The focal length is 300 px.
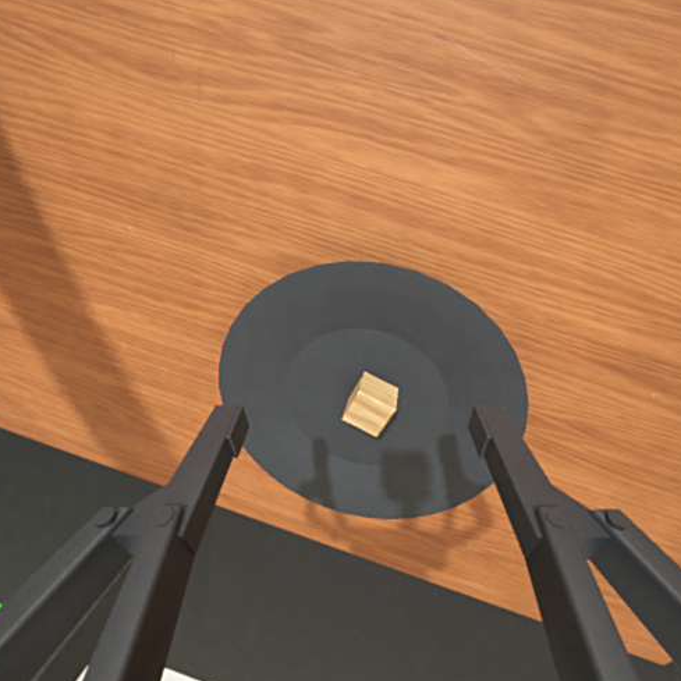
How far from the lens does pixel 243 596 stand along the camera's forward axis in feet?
6.627

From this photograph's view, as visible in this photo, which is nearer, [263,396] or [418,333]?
[418,333]

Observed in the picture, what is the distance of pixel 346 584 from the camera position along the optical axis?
1690mm

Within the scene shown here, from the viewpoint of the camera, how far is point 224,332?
0.228 meters

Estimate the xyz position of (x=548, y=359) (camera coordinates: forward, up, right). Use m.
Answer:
(0.182, -0.012, 0.129)

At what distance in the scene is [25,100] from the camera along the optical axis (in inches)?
7.56

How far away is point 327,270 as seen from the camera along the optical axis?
0.565 feet

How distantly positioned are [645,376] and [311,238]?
8.54 inches

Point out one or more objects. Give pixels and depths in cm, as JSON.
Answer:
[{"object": "cube", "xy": [371, 404], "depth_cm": 18.9}, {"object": "plate", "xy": [386, 339], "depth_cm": 19.7}]

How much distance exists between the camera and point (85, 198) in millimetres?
209

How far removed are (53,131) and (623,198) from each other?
0.319 metres

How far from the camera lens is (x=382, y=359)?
20.4 cm

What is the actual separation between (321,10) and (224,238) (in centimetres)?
12.0

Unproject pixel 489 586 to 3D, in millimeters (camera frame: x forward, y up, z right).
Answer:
(283, -243, 147)

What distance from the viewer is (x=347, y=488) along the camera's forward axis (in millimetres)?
252

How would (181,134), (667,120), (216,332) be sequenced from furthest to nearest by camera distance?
(216,332)
(181,134)
(667,120)

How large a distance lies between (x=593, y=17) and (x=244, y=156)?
16.7cm

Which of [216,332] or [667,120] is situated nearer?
[667,120]
